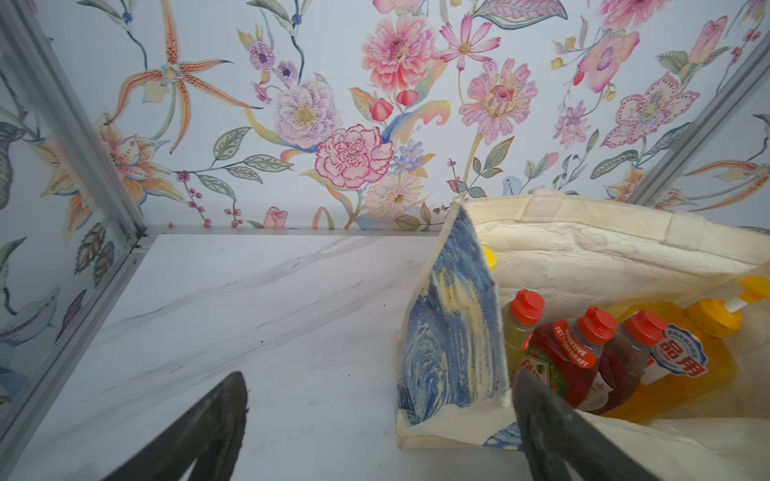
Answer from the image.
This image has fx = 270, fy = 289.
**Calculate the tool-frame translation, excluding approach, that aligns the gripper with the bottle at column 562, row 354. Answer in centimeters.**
20.3 cm right and 16.0 cm down

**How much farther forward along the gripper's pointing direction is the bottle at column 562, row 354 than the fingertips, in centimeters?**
15.0 cm

